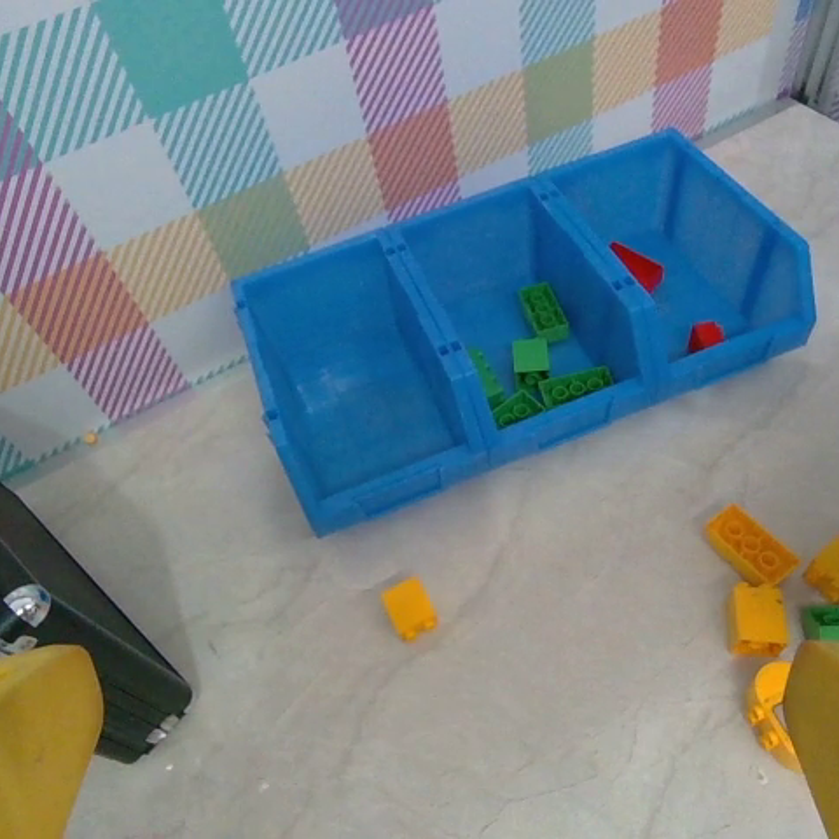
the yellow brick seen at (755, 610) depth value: 19 inches.
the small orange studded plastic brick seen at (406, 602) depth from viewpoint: 20 inches.
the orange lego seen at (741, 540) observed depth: 20 inches.
